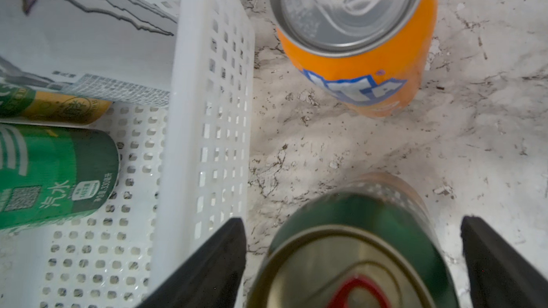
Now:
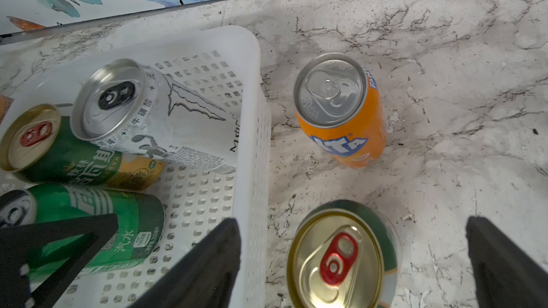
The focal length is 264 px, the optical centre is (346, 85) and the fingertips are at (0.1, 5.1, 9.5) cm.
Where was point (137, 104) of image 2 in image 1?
out of view
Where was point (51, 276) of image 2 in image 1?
out of view
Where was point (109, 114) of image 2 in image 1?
out of view
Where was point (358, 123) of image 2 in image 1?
[396, 52]
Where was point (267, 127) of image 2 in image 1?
[246, 51]
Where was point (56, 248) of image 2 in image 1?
out of view
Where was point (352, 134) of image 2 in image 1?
[383, 73]
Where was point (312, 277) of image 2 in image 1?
out of view
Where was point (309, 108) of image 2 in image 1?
[299, 16]
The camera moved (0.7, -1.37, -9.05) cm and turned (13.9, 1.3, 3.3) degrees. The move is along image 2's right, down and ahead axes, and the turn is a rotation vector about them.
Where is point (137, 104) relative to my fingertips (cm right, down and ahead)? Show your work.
In image 1: out of view, so can't triangulate
Depth by eye: about 16.8 cm
Right of the camera = (x - centre x) * depth / focal length = (137 - 346) * 16.8 / 264 = -13.3 cm
Down from the camera = (y - centre y) * depth / focal length = (104 - 85) * 16.8 / 264 = 1.2 cm
Offset = (right, down, depth) - fingertips = (-13.3, 1.2, 16.8) - (0.1, 5.1, 9.5) = (-13.4, -3.9, 7.3) cm
Would closing now pinch that exact spot? no
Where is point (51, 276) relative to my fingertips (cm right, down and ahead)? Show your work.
In image 1: out of view, so can't triangulate
Depth by eye: about 17.0 cm
Right of the camera: about -19.1 cm
Down from the camera: about 11.5 cm
Offset = (right, down, depth) - fingertips = (-19.1, 11.5, 17.0) - (0.1, 5.1, 9.5) = (-19.2, 6.4, 7.5) cm
Would closing now pinch that exact spot? no
